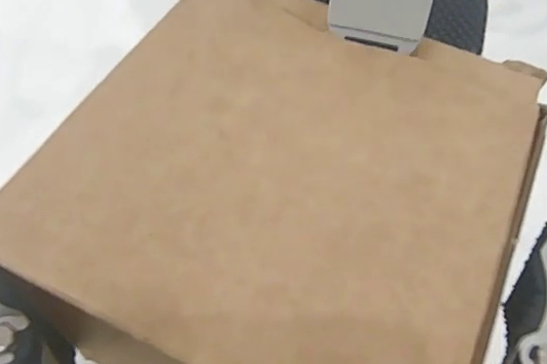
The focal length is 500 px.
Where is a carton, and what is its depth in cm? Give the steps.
Pixel: (295, 136)
Endpoints: (44, 142), (499, 302)
Size in pixels = √((499 - 44)² + (302 - 142)²) = 482 px
Physical size ≈ 8.6 cm
Distance = focal length × physical size / size in pixels = 500 × 8.6 / 482 = 8.9 cm
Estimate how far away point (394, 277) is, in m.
0.082
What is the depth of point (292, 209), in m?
0.086
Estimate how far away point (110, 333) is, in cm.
7.9
